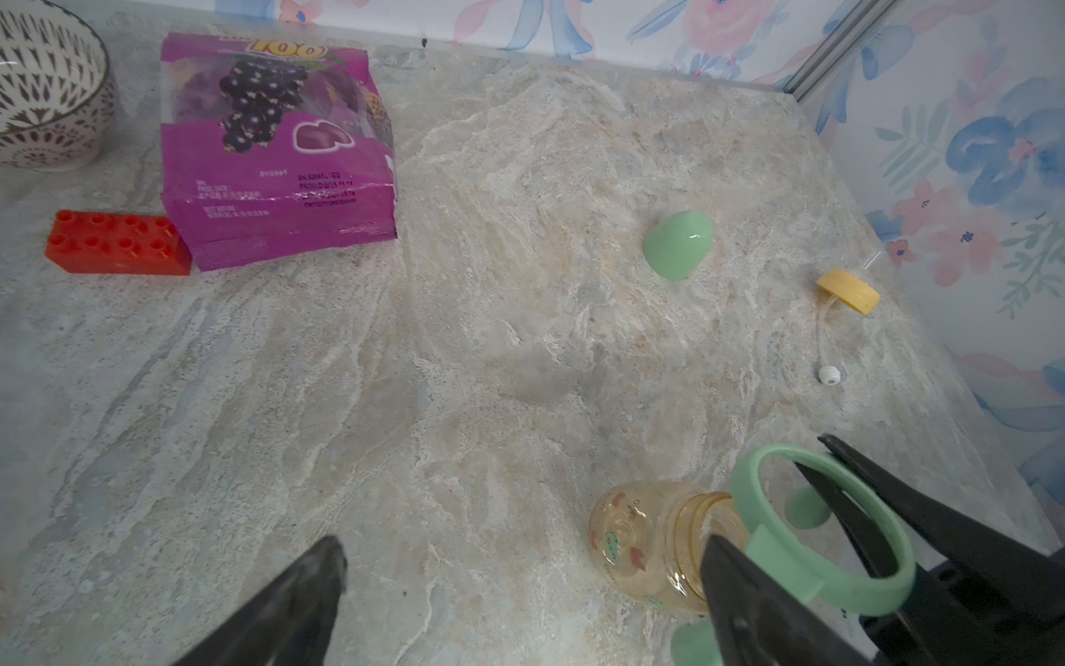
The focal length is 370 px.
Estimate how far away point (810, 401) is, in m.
0.388
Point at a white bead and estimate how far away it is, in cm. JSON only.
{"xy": [828, 377], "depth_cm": 39.0}
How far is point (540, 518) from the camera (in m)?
0.270
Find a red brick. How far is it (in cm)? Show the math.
Pixel: (118, 243)
Endpoints: (117, 273), (120, 214)
Size in pixels = sqrt((120 - 117)^2 + (273 - 214)^2) = 59 px
Physical size: about 3.6 cm
Depth = focal length * physical size / size in pixels = 370 * 3.6 / 59 = 22.6 cm
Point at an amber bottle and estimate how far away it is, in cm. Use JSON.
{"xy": [640, 535], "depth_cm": 21.3}
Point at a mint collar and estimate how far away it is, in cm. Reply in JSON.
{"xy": [776, 556], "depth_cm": 13.6}
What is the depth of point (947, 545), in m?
0.144
